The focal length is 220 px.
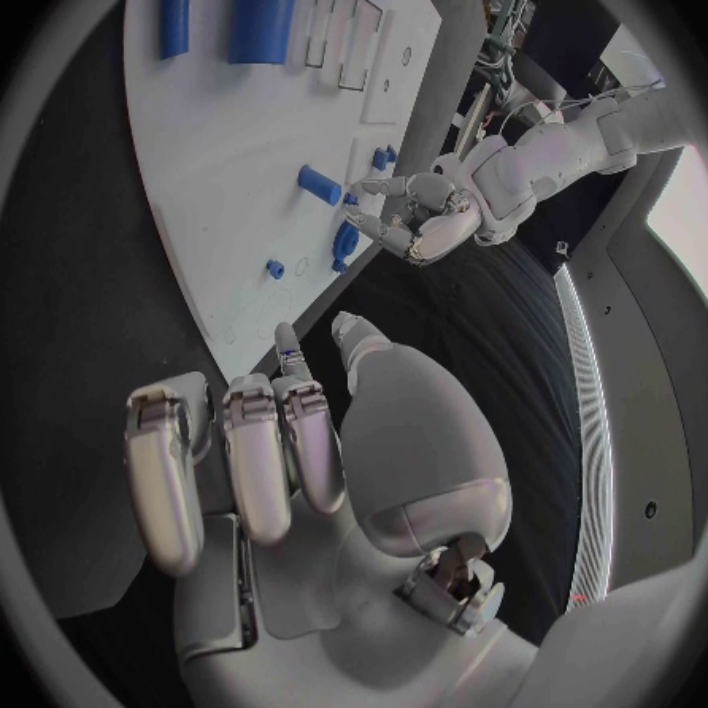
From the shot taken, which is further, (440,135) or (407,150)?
(440,135)

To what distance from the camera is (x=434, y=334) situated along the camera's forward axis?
3.099ft

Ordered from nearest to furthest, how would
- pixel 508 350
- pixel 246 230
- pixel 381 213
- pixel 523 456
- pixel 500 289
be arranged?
pixel 246 230 → pixel 381 213 → pixel 523 456 → pixel 508 350 → pixel 500 289

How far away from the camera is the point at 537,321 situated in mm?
1327

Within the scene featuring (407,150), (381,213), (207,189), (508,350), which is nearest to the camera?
(207,189)

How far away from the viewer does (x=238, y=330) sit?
0.21 m

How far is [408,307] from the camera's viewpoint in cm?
97.7

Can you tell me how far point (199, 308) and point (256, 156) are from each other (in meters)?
0.10

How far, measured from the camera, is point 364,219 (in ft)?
0.88

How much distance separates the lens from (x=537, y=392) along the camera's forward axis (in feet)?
3.19

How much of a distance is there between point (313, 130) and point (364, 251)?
13.02 inches

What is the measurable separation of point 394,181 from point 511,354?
3.886 feet

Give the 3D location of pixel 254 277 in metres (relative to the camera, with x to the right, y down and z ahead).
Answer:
(-0.090, -0.056, 0.177)

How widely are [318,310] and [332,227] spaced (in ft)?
0.50

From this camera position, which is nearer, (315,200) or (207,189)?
(207,189)

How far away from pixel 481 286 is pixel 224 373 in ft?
4.95

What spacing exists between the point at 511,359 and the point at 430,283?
595 mm

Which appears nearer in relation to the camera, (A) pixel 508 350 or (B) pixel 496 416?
(B) pixel 496 416

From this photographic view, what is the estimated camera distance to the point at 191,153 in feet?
0.26

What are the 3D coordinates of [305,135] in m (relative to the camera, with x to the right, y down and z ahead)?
(-0.042, -0.152, 0.145)

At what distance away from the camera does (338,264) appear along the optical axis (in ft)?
1.11

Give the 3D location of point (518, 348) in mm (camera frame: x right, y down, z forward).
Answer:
(1021, -28, 1093)

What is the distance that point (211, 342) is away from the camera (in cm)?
17.6
